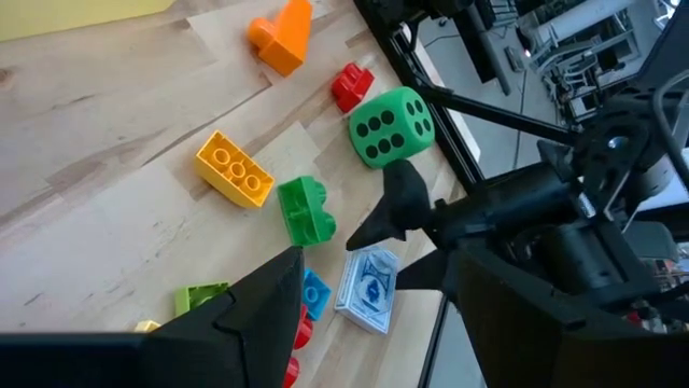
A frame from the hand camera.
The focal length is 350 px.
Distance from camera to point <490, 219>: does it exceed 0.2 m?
Yep

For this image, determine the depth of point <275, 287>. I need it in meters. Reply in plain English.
Estimated at 0.08 m.

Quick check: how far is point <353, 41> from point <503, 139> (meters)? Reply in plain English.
approx 3.42 m

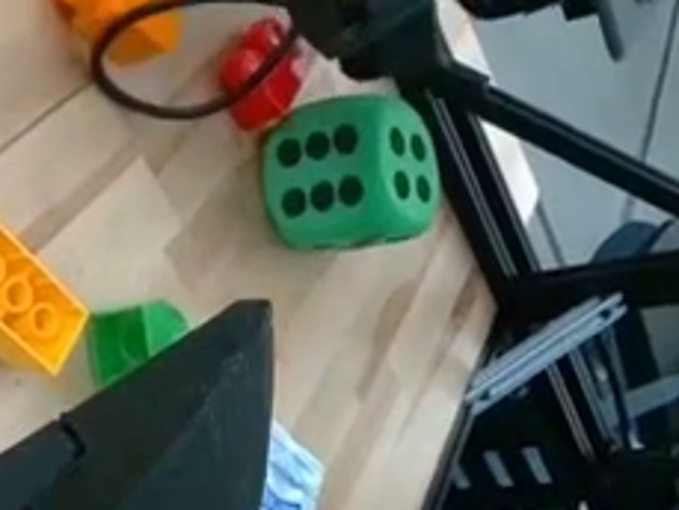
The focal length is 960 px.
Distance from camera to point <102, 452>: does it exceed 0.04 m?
Yep

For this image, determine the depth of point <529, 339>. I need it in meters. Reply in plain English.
Estimated at 0.77 m.

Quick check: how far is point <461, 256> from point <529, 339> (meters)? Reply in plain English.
approx 0.09 m

